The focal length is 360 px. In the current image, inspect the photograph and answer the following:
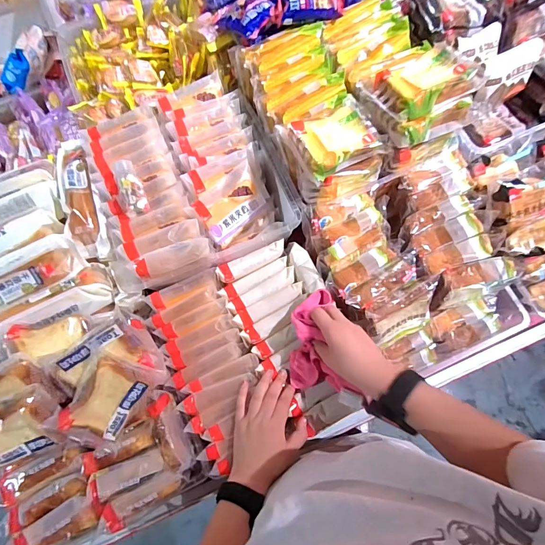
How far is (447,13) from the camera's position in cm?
60.3

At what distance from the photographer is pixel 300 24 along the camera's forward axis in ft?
2.011

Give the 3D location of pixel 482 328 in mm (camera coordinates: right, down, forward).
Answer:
(359, 97, 628)

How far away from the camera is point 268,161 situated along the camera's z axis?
63.8 centimetres

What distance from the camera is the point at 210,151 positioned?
2.010 feet

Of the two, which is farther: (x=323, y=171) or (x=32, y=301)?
(x=32, y=301)

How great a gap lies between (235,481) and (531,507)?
1.155ft

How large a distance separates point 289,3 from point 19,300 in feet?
2.094

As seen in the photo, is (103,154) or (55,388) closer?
(55,388)

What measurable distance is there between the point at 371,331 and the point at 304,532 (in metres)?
0.315

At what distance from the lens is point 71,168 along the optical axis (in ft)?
2.014

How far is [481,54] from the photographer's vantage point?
606 mm

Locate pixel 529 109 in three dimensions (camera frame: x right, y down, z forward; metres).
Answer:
(0.444, -0.281, 0.651)

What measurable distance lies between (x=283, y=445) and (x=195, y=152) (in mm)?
478

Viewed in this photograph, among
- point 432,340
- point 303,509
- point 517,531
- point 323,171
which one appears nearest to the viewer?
point 517,531

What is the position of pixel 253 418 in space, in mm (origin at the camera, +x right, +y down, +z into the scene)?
(-28, 209, 507)

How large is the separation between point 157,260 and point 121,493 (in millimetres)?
339

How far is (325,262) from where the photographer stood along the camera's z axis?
58.7cm

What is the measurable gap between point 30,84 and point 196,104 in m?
0.431

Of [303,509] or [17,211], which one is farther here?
[17,211]

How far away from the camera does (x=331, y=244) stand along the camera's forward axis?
1.918 feet

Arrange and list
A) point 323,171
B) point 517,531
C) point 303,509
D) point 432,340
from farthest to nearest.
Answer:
point 432,340 > point 323,171 > point 303,509 > point 517,531

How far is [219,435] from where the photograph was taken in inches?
20.82
